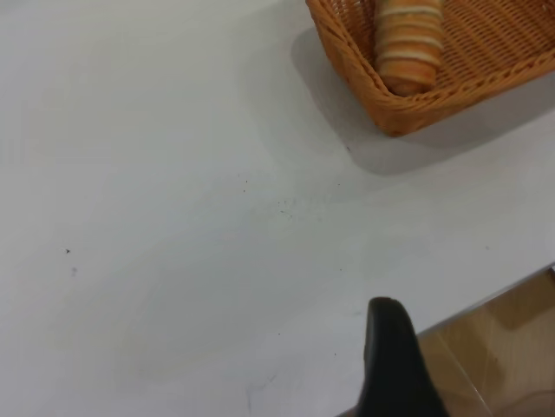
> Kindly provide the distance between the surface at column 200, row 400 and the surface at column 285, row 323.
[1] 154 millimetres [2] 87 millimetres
2
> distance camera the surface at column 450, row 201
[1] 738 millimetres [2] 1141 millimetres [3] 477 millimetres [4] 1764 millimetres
3
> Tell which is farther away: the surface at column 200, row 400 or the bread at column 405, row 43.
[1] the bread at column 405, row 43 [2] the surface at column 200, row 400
1
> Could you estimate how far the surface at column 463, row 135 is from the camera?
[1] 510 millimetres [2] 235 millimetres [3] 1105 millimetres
1
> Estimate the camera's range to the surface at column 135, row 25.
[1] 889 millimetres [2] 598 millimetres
2
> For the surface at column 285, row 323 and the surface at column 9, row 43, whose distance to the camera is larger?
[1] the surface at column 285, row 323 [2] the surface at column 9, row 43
2
